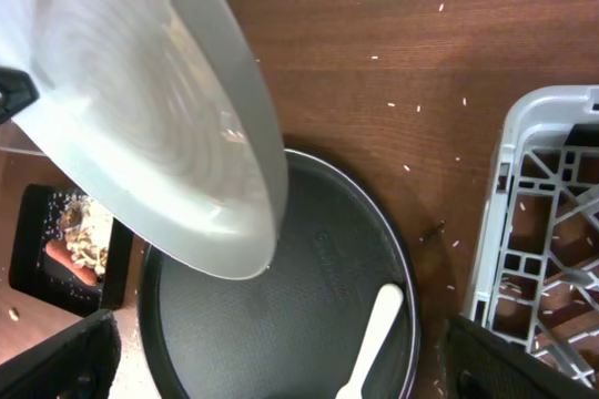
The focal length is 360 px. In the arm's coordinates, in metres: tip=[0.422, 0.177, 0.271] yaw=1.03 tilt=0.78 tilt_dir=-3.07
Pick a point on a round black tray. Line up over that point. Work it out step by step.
Round black tray: at (253, 338)
Going straight down, the gripper lands at: (424, 284)
Offset right in the image ≈ -0.185 m
Offset up in the image ≈ -0.065 m
Image right, in the arm's axes = (cos(yaw), sin(yaw)) = (cos(1.03), sin(1.03)) = (0.515, 0.857)
Image up, in the arm's axes = (-sin(yaw), cos(yaw)) = (-0.857, 0.515)
Move = offset right × image right + offset up × image up = -0.185 × (0.515, 0.857) + (-0.065) × (-0.857, 0.515) = (-0.040, -0.192) m
Goal = tip + move = (0.422, 0.177) + (-0.040, -0.192) = (0.382, -0.015) m
Distance to move = √((-0.040)² + (-0.192)²) = 0.196 m
Already lined up (within 0.02 m)? 0.196 ≥ 0.02, so no
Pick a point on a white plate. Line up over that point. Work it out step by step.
White plate: at (150, 120)
Going straight down, the gripper lands at: (424, 284)
Offset right in the image ≈ -0.071 m
Offset up in the image ≈ 0.080 m
Image right, in the arm's axes = (cos(yaw), sin(yaw)) = (cos(1.03), sin(1.03)) = (0.515, 0.857)
Image up, in the arm's axes = (-sin(yaw), cos(yaw)) = (-0.857, 0.515)
Move = offset right × image right + offset up × image up = -0.071 × (0.515, 0.857) + 0.080 × (-0.857, 0.515) = (-0.105, -0.020) m
Goal = tip + move = (0.422, 0.177) + (-0.105, -0.020) = (0.317, 0.157) m
Distance to move = √((-0.105)² + (-0.020)²) = 0.107 m
Already lined up (within 0.02 m)? 0.107 ≥ 0.02, so no
